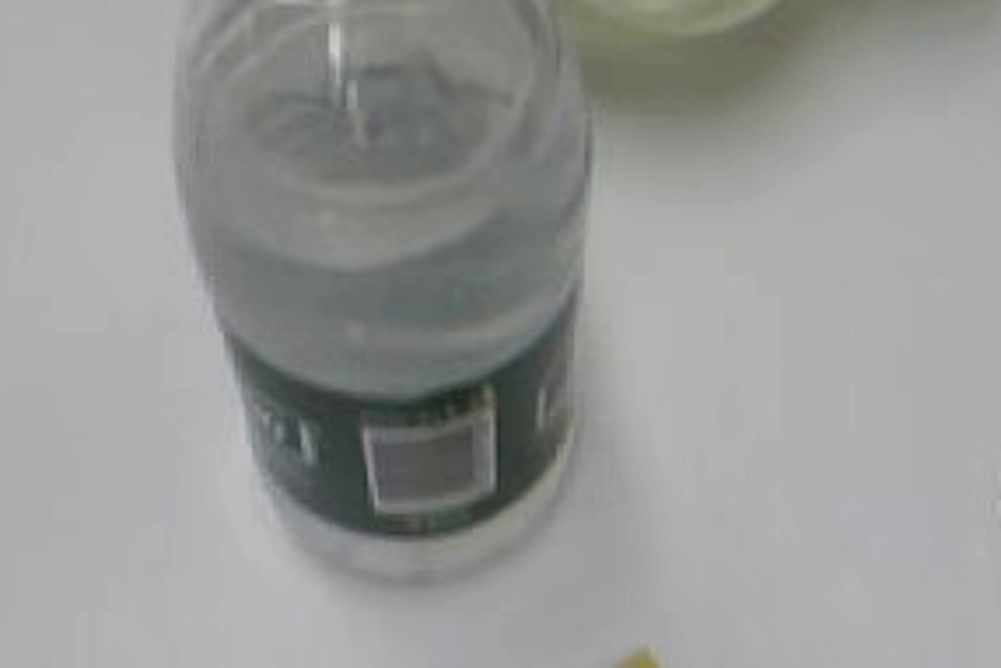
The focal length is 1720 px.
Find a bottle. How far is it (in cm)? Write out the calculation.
Location: (379, 103)
Edges: (176, 108), (586, 108)
Apparent span = 586 − 176 = 410 px
Real span ≈ 5.4 cm
Distance = focal length × real span ÷ apparent span = 1720 × 5.4 ÷ 410 = 22.7 cm
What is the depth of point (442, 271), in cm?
22.9
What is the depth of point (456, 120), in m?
0.216
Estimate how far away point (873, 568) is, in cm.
31.4
